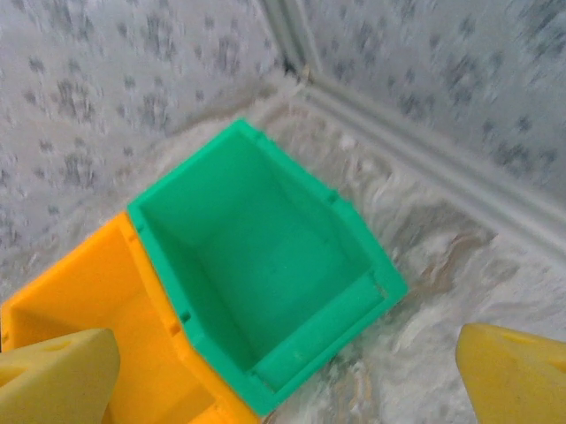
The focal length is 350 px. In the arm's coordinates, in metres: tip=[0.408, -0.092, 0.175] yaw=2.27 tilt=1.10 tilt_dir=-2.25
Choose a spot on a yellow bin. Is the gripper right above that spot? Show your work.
Yellow bin: pixel (104, 286)
Where the gripper would land: (380, 405)
Offset right in the picture ~ -0.213 m
Offset up in the picture ~ 0.097 m
Picture right, in the arm's axes = (cos(yaw), sin(yaw)) = (cos(2.27), sin(2.27)) = (-0.644, 0.765)
Picture up, in the arm's axes = (-sin(yaw), cos(yaw)) = (-0.765, -0.644)
Move = offset right * picture right + offset up * picture up = -0.213 * (-0.644, 0.765) + 0.097 * (-0.765, -0.644) = (0.063, -0.225) m
Goal = tip + move = (0.408, -0.092) + (0.063, -0.225) = (0.471, -0.317) m
Distance to move = sqrt(0.063**2 + (-0.225)**2) = 0.234 m
Lined up (within 0.02 m)? 0.234 >= 0.02, so no
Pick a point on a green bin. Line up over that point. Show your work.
Green bin: pixel (271, 268)
Where the gripper would land: (380, 405)
Offset right in the picture ~ -0.071 m
Offset up in the picture ~ 0.105 m
Picture right, in the arm's axes = (cos(yaw), sin(yaw)) = (cos(2.27), sin(2.27)) = (-0.644, 0.765)
Picture up, in the arm's axes = (-sin(yaw), cos(yaw)) = (-0.765, -0.644)
Move = offset right * picture right + offset up * picture up = -0.071 * (-0.644, 0.765) + 0.105 * (-0.765, -0.644) = (-0.035, -0.122) m
Goal = tip + move = (0.408, -0.092) + (-0.035, -0.122) = (0.373, -0.214) m
Distance to move = sqrt((-0.035)**2 + (-0.122)**2) = 0.127 m
Lined up before the move (within 0.02 m)? 0.127 >= 0.02, so no
